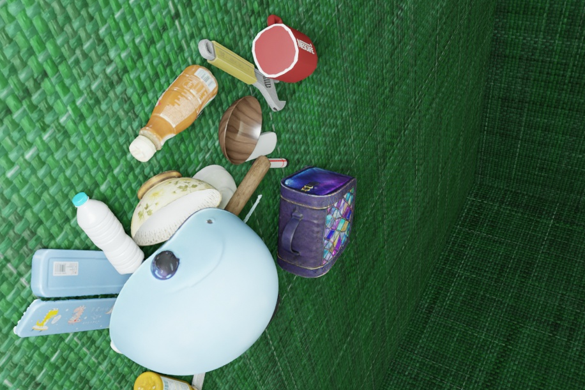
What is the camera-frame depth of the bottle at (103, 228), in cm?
78.1
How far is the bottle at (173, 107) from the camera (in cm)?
82.6
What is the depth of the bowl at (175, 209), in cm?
84.9
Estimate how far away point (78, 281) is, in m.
0.785
